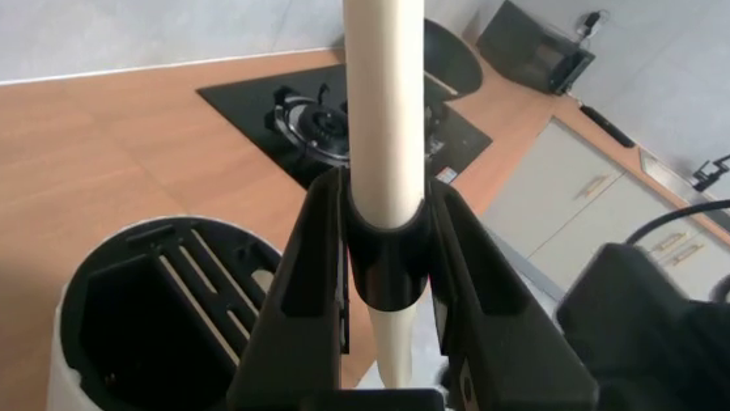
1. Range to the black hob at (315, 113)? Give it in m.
approximately 0.80 m
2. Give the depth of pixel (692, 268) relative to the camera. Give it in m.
approximately 1.66 m
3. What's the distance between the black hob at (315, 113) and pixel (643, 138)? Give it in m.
approximately 1.75 m
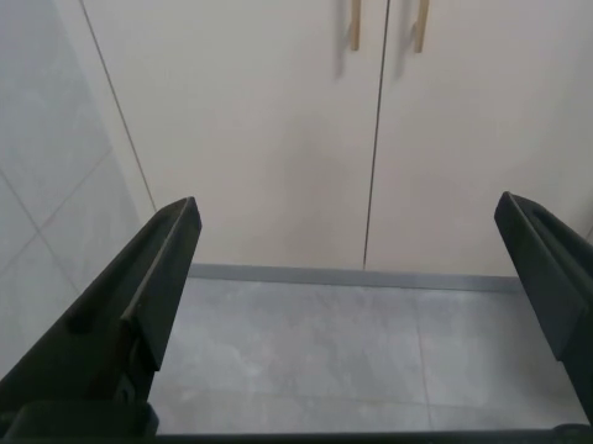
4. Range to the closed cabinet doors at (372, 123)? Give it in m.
approximately 0.63 m
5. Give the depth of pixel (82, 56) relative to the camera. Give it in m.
approximately 0.61 m
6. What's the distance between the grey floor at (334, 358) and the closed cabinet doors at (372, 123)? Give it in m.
approximately 0.50 m
